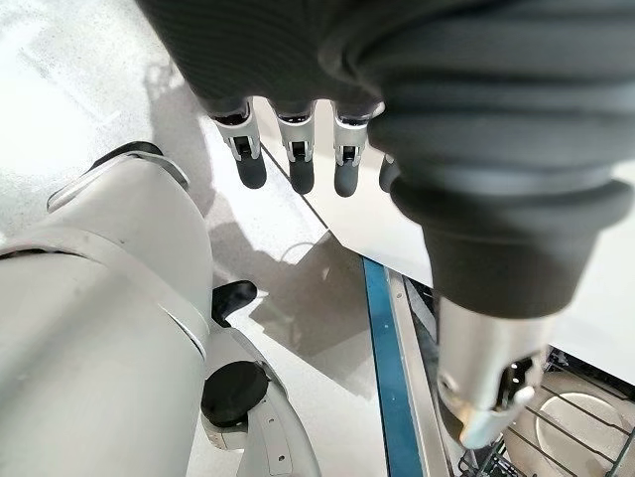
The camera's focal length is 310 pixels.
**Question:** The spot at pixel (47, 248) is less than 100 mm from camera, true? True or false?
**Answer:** false

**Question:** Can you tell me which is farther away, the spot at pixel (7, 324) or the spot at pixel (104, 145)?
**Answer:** the spot at pixel (104, 145)

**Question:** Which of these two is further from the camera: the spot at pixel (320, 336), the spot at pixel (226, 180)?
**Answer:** the spot at pixel (320, 336)

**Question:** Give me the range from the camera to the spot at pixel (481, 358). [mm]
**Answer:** 83 mm

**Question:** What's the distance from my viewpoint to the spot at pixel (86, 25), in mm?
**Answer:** 491 mm

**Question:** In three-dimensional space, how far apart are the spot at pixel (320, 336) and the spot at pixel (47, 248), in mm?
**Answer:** 754 mm

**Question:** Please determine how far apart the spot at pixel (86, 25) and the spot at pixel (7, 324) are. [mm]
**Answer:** 586 mm

